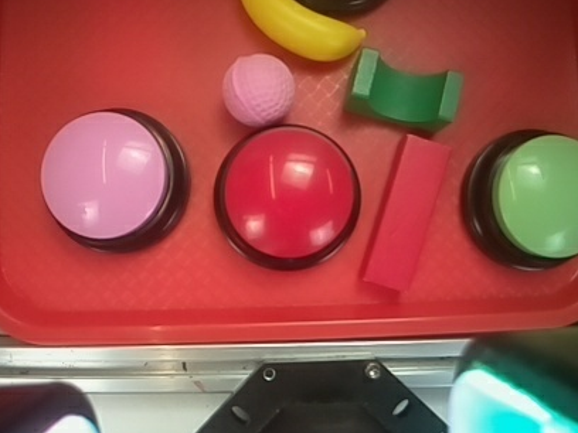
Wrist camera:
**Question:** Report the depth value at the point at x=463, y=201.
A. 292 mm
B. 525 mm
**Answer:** A.

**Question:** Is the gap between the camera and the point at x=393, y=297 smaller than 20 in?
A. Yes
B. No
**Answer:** A.

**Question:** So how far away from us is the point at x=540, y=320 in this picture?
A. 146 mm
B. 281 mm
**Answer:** B.

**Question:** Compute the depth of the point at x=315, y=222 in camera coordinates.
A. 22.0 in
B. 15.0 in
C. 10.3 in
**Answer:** C.

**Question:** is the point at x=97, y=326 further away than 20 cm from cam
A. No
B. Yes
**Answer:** B.

